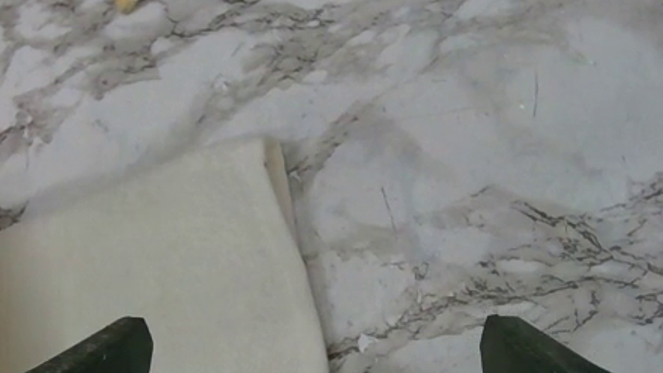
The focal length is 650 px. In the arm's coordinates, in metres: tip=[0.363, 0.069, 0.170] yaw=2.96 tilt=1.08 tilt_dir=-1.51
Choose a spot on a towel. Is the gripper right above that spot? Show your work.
Towel: pixel (170, 251)
Going straight down, the gripper lands at: (469, 340)
Offset right in the image ≈ -0.155 m
Offset up in the image ≈ 0.049 m
Image right, in the arm's axes = (cos(yaw), sin(yaw)) = (cos(2.96), sin(2.96)) = (-0.984, 0.181)
Image up, in the arm's axes = (-sin(yaw), cos(yaw)) = (-0.181, -0.984)
Move = offset right * image right + offset up * image up = -0.155 * (-0.984, 0.181) + 0.049 * (-0.181, -0.984) = (0.144, -0.076) m
New position = tip + move = (0.363, 0.069) + (0.144, -0.076) = (0.507, -0.007) m
Length of the move = sqrt(0.144^2 + (-0.076)^2) = 0.163 m
Lined up (within 0.02 m)? 0.163 >= 0.02, so no
